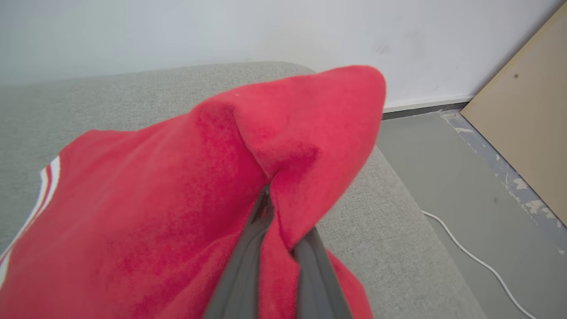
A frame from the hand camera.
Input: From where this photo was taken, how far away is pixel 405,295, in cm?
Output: About 16.6 centimeters.
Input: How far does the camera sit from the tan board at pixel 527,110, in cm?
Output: Close to 70.5 centimeters.
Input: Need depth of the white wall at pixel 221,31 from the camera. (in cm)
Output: About 38.4 centimeters.
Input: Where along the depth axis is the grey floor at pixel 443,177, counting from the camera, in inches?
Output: The depth is 27.3 inches.
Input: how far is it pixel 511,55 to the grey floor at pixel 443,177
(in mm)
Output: Estimated: 519 millimeters.
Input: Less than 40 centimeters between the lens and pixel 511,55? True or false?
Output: false
